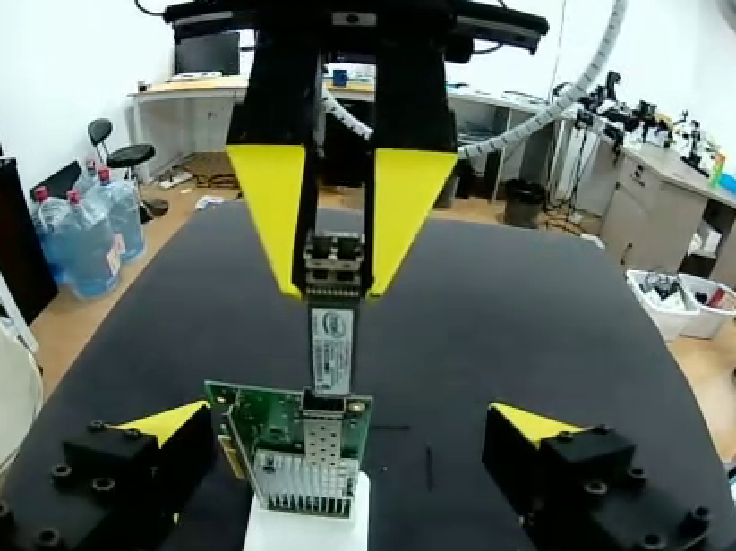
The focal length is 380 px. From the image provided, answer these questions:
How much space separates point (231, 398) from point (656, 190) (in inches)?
75.66

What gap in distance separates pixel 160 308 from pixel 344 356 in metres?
0.331

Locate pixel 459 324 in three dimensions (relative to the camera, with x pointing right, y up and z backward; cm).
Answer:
(9.8, -5.2, -39.2)

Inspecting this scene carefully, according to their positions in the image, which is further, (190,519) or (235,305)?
(235,305)

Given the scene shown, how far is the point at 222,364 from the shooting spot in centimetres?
32.1

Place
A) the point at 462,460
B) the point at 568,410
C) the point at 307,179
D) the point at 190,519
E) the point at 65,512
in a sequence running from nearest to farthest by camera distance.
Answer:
the point at 65,512 → the point at 307,179 → the point at 190,519 → the point at 462,460 → the point at 568,410

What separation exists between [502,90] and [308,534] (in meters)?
2.818

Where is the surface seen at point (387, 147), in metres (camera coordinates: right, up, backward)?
(0.006, 0.039, -0.111)

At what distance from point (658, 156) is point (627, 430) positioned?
210.9 centimetres

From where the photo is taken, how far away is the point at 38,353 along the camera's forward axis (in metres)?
1.119

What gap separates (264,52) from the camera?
0.111 metres

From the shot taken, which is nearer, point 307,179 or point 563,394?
point 307,179

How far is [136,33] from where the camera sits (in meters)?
1.914

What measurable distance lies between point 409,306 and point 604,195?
77.77 inches

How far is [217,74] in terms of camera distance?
252.7 centimetres

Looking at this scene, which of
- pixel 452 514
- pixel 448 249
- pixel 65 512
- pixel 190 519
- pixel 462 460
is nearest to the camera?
pixel 65 512

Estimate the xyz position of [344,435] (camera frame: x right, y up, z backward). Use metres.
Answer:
(-0.009, -0.066, -0.145)

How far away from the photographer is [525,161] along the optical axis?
101.15 inches

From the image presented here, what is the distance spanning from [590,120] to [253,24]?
2.354 metres

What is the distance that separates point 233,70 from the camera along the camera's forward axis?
2.537 metres

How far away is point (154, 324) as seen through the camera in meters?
0.347

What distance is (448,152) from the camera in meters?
0.111

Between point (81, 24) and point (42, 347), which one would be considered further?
point (81, 24)
